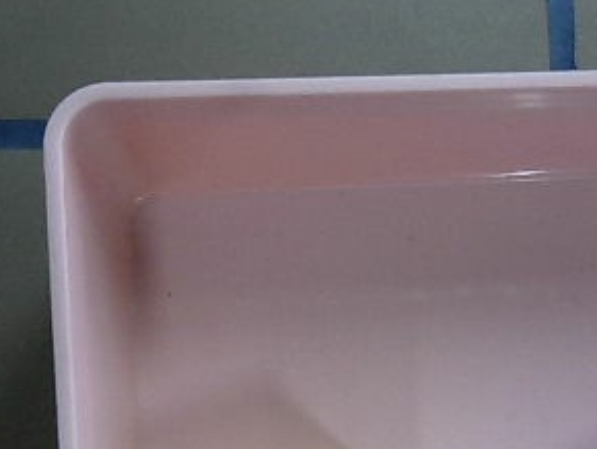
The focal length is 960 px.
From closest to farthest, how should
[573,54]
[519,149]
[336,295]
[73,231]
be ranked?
1. [73,231]
2. [519,149]
3. [336,295]
4. [573,54]

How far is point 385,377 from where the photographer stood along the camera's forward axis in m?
0.326

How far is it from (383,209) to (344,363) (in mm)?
55

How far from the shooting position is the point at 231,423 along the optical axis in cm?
31.9

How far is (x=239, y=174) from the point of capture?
12.19 inches

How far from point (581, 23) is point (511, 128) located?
94mm

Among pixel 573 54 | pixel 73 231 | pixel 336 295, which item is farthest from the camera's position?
pixel 573 54

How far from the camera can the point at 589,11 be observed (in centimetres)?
35.2

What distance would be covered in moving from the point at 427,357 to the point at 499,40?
117 mm

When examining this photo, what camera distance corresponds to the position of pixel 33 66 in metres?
0.329

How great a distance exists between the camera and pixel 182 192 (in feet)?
1.069

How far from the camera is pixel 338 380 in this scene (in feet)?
1.063

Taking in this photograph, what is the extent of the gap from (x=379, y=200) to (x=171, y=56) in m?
0.087

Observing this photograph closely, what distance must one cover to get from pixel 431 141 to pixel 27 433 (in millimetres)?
162

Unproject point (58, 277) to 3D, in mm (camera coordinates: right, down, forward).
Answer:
(-55, 12, 221)

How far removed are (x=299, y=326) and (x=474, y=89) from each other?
11.8 centimetres

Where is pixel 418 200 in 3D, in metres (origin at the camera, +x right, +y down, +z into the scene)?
(0.042, -0.008, 0.334)

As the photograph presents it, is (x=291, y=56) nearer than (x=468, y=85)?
No

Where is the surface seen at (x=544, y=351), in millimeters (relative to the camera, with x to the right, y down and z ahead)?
(86, 44, 332)

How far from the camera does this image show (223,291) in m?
0.324

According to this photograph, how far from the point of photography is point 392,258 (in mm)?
331

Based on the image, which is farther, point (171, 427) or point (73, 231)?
point (171, 427)

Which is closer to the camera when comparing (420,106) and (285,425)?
(420,106)
